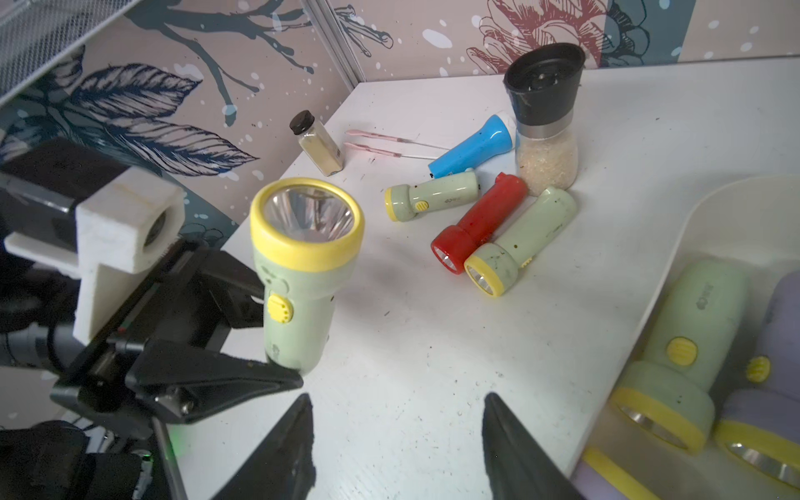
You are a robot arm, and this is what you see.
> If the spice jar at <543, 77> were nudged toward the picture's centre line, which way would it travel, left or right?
Left.
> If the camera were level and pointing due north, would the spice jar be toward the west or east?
East.
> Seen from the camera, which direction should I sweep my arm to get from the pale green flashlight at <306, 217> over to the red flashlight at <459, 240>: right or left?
Right.
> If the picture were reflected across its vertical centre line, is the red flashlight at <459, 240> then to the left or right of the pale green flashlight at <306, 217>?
Left.
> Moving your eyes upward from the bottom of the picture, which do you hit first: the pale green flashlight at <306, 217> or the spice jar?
The pale green flashlight.
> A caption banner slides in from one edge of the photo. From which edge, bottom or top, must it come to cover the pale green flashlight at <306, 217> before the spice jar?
Bottom.
